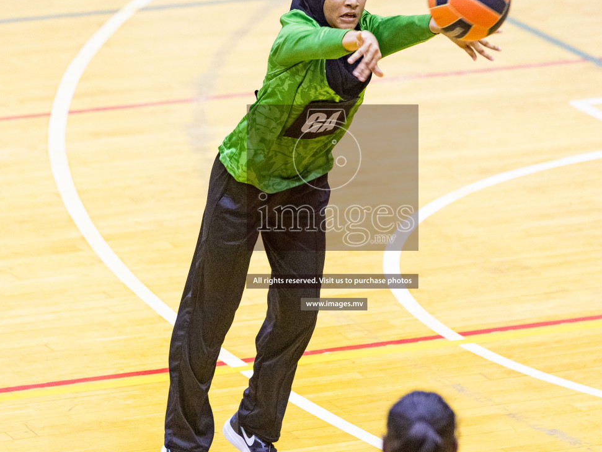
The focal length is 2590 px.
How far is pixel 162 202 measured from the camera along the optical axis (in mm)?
16433

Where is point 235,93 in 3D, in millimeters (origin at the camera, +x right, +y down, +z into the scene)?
(-505, -1017, 19876)

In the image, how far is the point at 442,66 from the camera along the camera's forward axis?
21.2 m

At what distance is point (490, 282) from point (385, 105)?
16.6ft

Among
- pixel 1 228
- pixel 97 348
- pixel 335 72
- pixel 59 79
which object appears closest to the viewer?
pixel 335 72

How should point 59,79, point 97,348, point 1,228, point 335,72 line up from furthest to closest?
point 59,79 > point 1,228 > point 97,348 > point 335,72

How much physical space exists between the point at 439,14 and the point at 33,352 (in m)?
4.23

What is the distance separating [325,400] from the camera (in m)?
12.2

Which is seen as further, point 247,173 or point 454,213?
point 454,213

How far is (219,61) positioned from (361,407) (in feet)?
31.0

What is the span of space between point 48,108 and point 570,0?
6.54 m

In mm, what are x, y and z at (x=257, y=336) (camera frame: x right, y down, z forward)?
(-180, 460, 10757)

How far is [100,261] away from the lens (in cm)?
1494

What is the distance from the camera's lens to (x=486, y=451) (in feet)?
37.2

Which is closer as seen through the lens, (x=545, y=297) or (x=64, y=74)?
(x=545, y=297)

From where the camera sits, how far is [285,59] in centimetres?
933

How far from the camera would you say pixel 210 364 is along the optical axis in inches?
415

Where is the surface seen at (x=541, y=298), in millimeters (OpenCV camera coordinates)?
(1321, 397, 14191)

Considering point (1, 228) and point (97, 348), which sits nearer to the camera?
point (97, 348)

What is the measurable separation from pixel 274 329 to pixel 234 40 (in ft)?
37.9

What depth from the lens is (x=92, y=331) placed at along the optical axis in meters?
13.4

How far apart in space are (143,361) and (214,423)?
1794mm

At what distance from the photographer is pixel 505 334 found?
13446mm
